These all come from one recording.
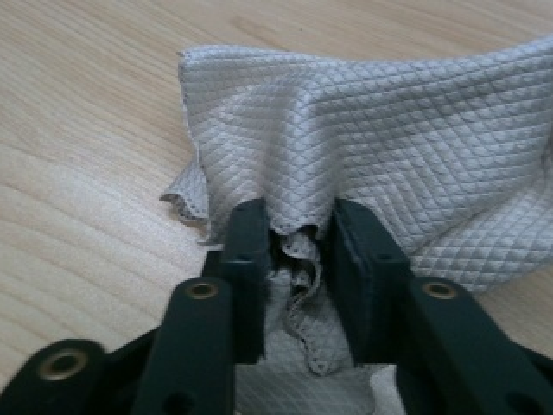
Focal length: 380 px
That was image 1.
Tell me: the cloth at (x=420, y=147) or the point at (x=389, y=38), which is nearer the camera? the cloth at (x=420, y=147)
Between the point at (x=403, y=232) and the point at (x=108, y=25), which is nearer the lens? the point at (x=403, y=232)
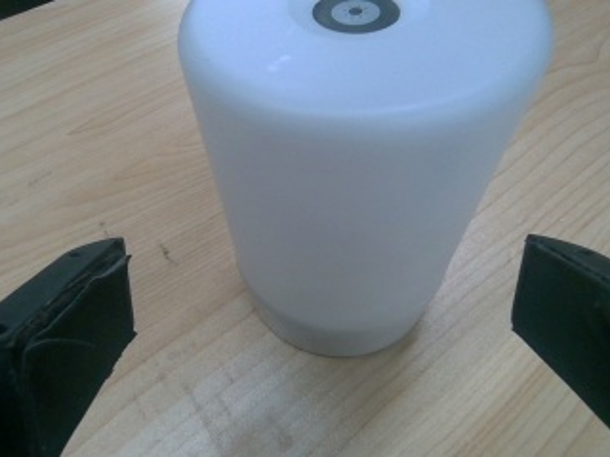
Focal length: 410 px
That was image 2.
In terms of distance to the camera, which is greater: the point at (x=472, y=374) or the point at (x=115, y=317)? the point at (x=472, y=374)
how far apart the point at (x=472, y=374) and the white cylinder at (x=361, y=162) 11.8cm
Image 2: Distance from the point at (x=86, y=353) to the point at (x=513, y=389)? 15.3cm
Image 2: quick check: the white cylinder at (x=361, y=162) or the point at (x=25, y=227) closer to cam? the white cylinder at (x=361, y=162)
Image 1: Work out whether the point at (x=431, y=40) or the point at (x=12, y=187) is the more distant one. the point at (x=431, y=40)
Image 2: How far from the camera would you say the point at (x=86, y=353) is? 7.1cm
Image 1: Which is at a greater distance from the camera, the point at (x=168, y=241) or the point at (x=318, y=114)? the point at (x=168, y=241)
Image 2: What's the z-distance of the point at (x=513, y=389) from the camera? 16.1cm
